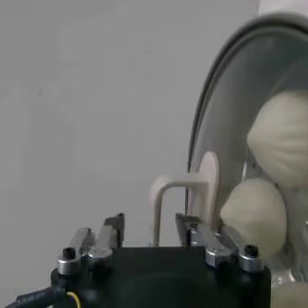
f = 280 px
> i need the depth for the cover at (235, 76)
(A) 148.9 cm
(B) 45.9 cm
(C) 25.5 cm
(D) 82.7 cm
(C) 25.5 cm
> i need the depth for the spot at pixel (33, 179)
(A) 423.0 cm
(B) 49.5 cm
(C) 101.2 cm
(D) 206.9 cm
(B) 49.5 cm
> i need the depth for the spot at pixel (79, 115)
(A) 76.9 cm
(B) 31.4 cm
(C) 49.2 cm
(C) 49.2 cm
